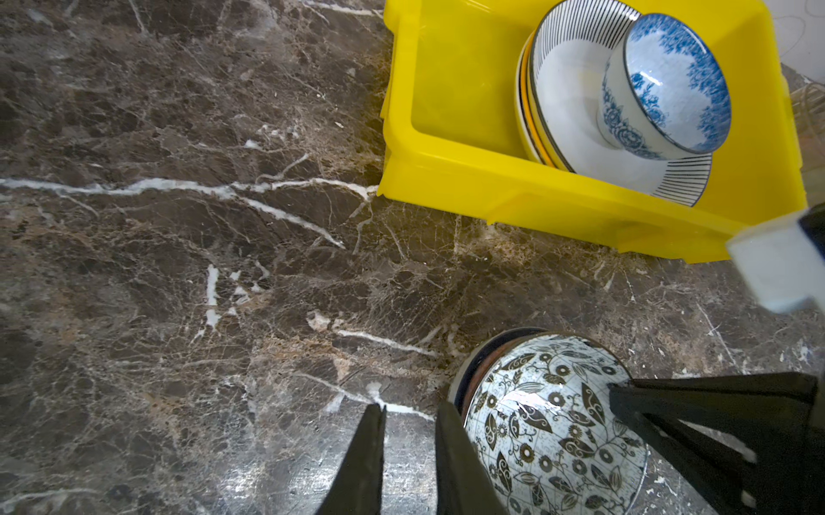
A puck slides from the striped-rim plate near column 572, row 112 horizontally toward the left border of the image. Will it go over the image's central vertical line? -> yes
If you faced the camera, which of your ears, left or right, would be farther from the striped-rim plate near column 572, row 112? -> right
